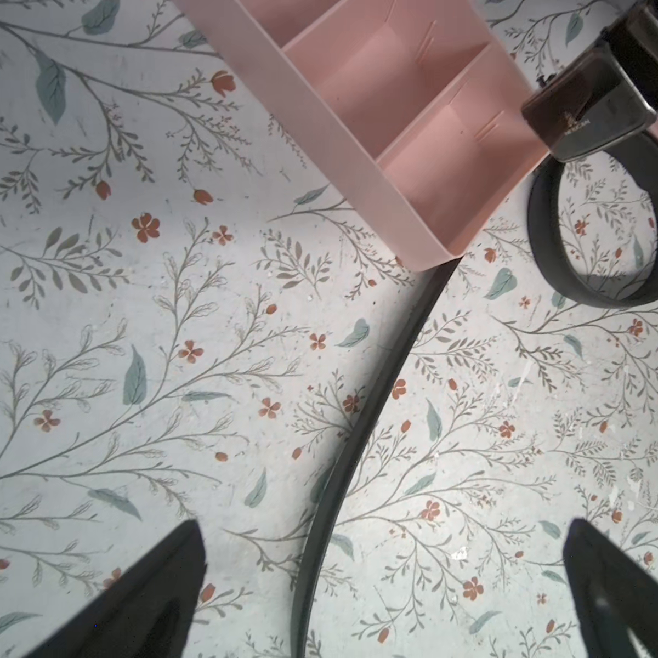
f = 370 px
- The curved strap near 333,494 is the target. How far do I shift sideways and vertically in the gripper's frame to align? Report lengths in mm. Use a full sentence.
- To center the curved strap near 333,494 on the tool axis, the gripper moves 33 mm to the left and 117 mm down.
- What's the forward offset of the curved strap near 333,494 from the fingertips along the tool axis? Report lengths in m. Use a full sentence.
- The forward distance from the fingertips along the tool axis to the curved strap near 333,494 is 0.113 m.
